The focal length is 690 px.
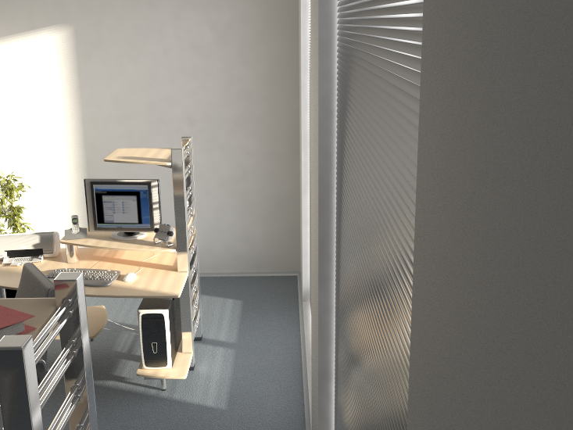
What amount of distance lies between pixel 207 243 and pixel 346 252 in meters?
4.42

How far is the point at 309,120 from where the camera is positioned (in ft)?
17.9

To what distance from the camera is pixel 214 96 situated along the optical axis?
619 centimetres

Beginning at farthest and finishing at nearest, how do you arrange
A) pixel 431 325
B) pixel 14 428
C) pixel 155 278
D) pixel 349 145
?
pixel 155 278 > pixel 349 145 > pixel 14 428 > pixel 431 325

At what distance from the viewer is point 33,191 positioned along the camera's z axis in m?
6.42

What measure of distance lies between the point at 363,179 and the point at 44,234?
3.79 meters

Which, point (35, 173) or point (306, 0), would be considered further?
point (35, 173)

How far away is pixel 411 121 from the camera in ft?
3.47

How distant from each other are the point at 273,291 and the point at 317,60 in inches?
151

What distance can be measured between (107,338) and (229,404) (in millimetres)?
1403

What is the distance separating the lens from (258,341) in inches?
208

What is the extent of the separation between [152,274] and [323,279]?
6.75ft

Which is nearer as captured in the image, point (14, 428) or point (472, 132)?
point (472, 132)

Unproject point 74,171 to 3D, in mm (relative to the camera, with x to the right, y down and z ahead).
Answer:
(-1936, -397, 6373)

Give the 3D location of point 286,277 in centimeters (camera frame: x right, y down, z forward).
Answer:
(0, 60, 657)

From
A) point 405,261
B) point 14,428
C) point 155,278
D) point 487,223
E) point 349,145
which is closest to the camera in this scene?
point 487,223

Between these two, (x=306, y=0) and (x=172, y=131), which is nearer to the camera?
(x=306, y=0)

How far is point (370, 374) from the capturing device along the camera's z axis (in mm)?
1631

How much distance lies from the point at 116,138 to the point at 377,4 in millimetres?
5164

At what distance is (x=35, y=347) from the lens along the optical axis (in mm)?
1899

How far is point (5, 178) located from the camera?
6.00 meters

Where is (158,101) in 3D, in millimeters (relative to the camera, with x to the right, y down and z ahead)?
(-1144, -1016, 6205)

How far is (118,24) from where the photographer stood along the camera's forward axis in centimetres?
603
